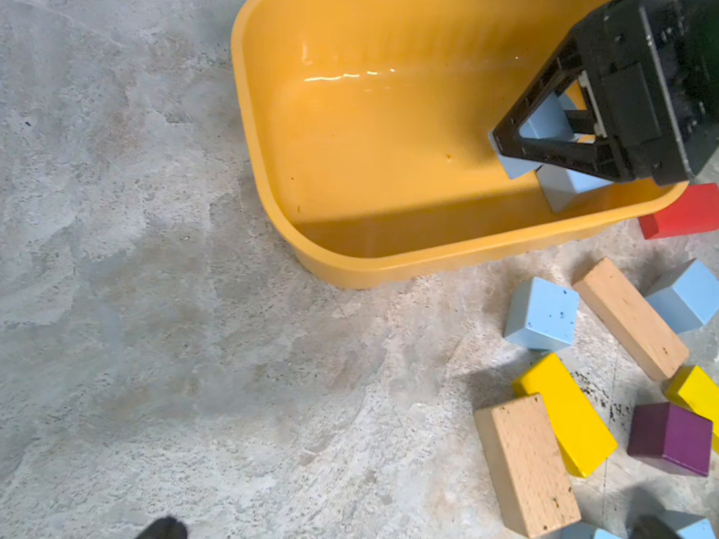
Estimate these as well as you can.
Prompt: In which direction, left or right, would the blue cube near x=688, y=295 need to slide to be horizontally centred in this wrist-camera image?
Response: Left.

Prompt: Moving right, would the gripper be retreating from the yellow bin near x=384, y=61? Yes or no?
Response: Yes.

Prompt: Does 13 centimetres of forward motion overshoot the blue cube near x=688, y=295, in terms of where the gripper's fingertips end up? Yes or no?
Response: No.

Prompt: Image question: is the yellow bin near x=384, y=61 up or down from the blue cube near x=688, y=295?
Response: Up.

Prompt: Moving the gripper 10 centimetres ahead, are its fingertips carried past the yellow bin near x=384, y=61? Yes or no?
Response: No.

